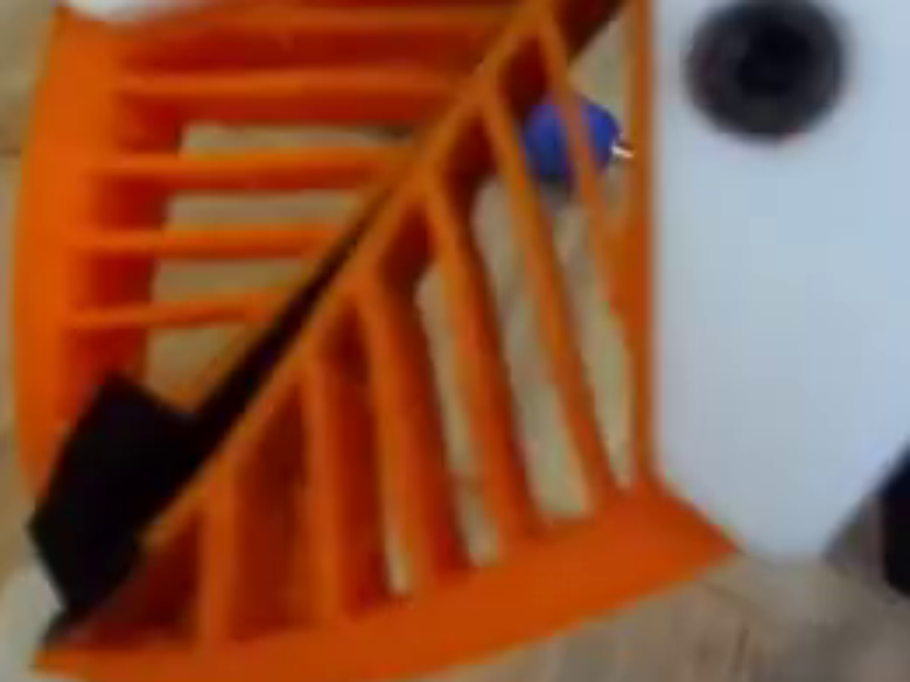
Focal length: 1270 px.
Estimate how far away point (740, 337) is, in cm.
10.4
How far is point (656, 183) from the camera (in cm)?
10.6
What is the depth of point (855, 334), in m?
0.102
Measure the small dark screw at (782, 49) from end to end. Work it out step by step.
Real size ≈ 1.1 cm
Edge pixels: (714, 118), (821, 11)
Size in the image = √((821 − 714)² + (118 − 11)²) = 151 px
